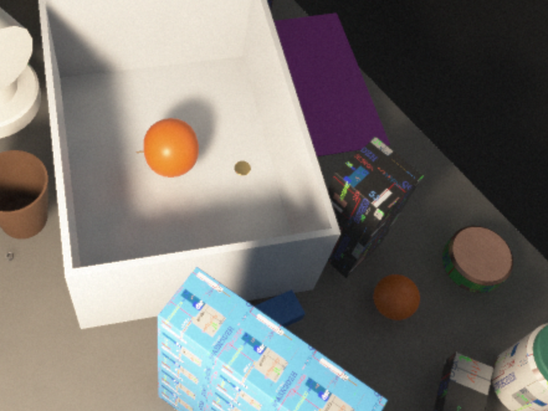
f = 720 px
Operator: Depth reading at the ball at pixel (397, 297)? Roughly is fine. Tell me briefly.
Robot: Looking through the camera, the ball at pixel (397, 297) is about 0.90 m away.
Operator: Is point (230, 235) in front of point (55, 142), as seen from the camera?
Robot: No
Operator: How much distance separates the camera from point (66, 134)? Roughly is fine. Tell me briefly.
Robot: Point (66, 134) is at a depth of 1.00 m.
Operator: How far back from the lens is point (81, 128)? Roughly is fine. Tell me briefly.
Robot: The camera is separated from point (81, 128) by 1.01 m.
